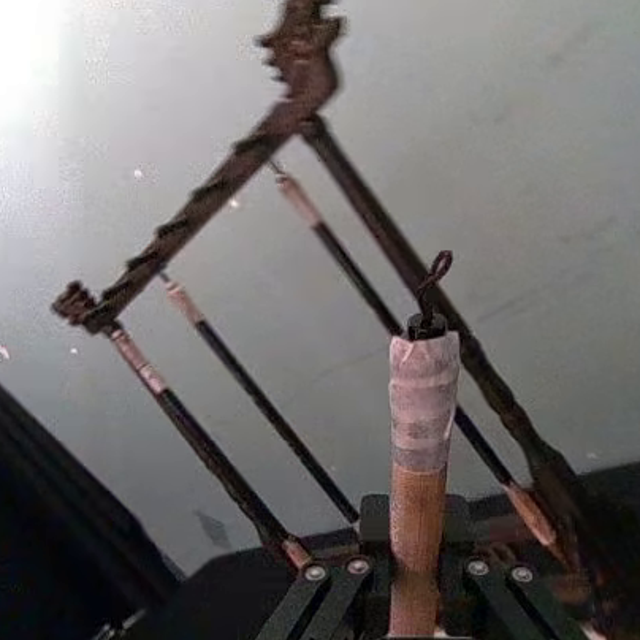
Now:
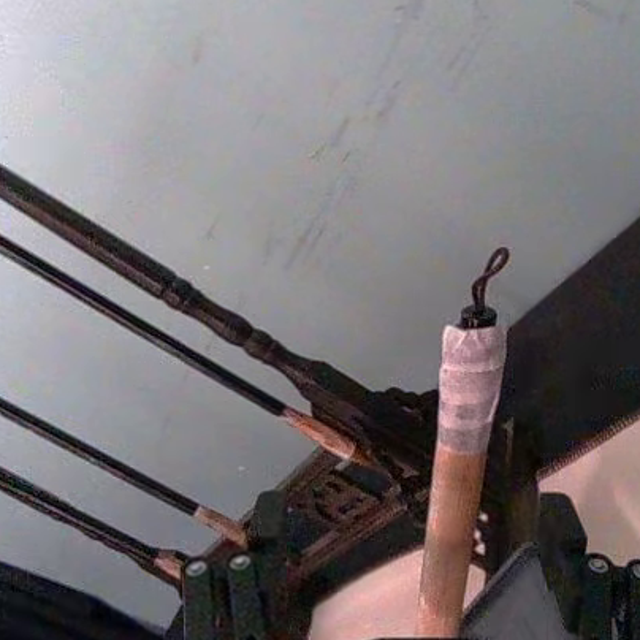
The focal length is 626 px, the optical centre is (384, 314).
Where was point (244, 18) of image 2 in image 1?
[564, 104]
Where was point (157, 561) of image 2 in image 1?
[285, 544]
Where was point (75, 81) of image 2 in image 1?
[376, 97]
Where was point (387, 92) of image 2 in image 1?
out of view
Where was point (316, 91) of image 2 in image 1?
[596, 187]
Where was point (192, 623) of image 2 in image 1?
on the gripper
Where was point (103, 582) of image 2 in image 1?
[151, 509]
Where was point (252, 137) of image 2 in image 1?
[514, 202]
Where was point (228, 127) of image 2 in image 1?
[497, 186]
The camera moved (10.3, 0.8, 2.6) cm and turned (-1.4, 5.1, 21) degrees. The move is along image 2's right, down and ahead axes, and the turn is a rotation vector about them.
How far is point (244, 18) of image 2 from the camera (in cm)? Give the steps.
In image 1: (564, 104)
Lens distortion: small
With the camera's turn undone = (564, 104) rotated by (1.4, -5.1, -21) degrees = (419, 50)
Disparity in x = 419 - 244 = 175 px
Pixels from centre = 419 - 384 = 35 px
Depth = (focal length * move right - pixels from centre * move ahead) / disparity = (626 * 10.3 - 35 * 2.6) / 175 = (6447.8 - 91) / 175 = 6356.8 / 175 = 36.3 cm
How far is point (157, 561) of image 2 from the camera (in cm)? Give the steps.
In image 1: (285, 544)
Lens distortion: small
With the camera's turn undone = (285, 544) rotated by (1.4, -5.1, -21) degrees = (317, 560)
Disparity in x = 317 - 157 = 160 px
Pixels from centre = 317 - 384 = -67 px
Depth = (focal length * move right - pixels from centre * move ahead) / disparity = (626 * 10.3 - (-67) * 2.6) / 160 = (6447.8 - (-174.2)) / 160 = 6622 / 160 = 41.4 cm
